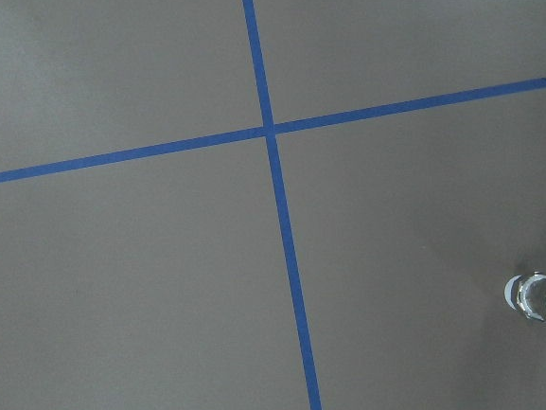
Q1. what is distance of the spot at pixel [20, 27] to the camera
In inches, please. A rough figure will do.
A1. 18

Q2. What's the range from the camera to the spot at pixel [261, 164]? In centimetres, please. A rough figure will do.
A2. 42

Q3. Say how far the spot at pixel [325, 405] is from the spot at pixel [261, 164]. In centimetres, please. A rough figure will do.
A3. 23

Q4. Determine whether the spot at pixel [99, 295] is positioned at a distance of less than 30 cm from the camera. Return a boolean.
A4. False

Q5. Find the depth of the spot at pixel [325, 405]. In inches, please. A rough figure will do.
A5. 16

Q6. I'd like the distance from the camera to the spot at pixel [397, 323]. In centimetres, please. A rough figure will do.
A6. 40

